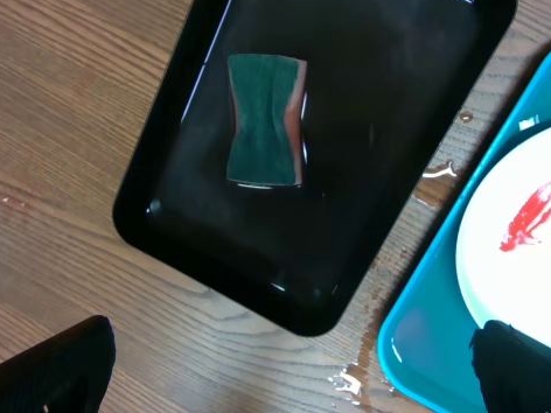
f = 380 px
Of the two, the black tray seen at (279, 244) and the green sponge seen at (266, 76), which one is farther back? black tray
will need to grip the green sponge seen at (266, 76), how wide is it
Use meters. 0.045
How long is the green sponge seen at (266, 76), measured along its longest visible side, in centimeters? 8.9
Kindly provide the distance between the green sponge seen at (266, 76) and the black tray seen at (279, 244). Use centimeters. 12.9
